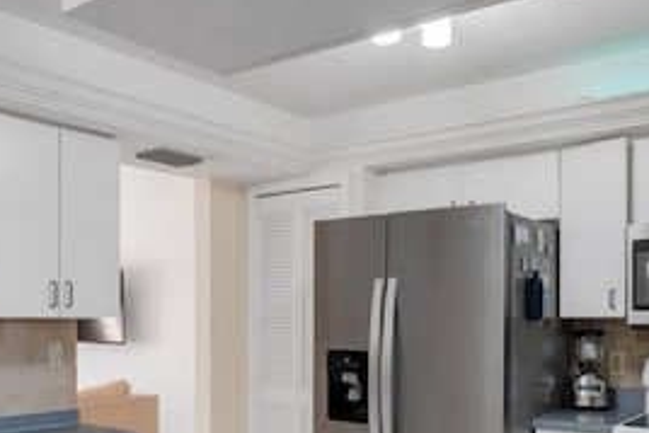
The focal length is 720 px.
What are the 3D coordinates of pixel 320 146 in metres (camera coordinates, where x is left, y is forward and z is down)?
(0.03, 4.15, -0.37)

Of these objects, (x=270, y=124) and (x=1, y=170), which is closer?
(x=1, y=170)

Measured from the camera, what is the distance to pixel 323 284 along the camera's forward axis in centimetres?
355

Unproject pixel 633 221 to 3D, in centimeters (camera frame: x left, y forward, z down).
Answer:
(-139, 341, 4)

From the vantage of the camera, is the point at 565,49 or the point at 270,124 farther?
the point at 270,124

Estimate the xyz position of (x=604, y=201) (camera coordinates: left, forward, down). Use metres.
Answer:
(-1.26, 3.43, -0.04)

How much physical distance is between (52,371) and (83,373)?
426cm

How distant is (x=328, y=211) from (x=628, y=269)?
159 centimetres

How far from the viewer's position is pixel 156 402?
18.1 feet

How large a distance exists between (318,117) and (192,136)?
0.92 meters

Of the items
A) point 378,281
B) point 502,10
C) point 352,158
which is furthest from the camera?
point 352,158

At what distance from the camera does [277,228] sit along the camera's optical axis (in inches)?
169

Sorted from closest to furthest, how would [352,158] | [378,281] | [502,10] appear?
[502,10] → [378,281] → [352,158]

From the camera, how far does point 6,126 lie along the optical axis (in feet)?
9.56

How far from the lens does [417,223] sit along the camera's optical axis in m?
3.29

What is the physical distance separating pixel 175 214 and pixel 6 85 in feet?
12.2

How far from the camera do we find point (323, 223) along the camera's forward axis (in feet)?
11.7

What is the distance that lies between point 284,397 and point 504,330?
1545 millimetres

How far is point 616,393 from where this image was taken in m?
3.54

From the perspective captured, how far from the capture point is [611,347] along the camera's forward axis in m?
3.62

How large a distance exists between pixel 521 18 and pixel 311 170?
162 cm

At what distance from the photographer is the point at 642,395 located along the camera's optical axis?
346cm

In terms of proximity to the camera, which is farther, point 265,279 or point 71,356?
point 265,279
